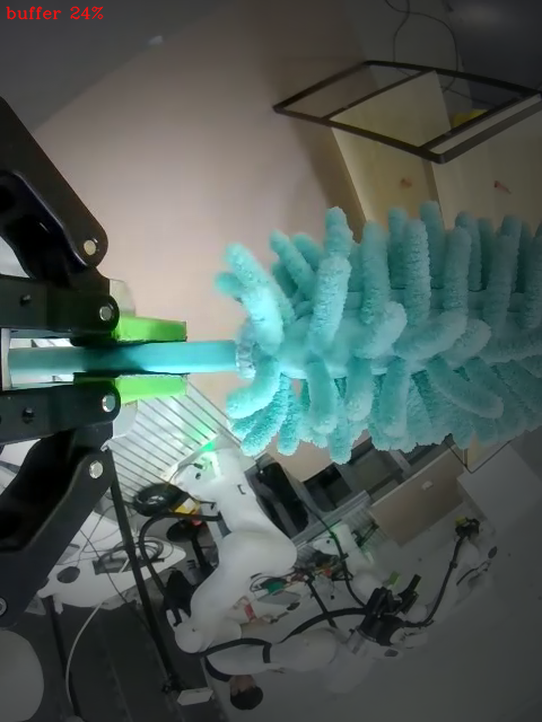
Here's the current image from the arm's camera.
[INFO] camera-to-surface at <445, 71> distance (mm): 424
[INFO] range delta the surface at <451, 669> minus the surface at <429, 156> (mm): 2320
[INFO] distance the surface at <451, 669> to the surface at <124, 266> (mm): 4116
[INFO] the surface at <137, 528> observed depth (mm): 1261
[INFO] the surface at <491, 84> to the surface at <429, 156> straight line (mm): 212
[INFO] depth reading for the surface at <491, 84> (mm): 371
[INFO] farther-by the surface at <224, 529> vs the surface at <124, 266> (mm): 515
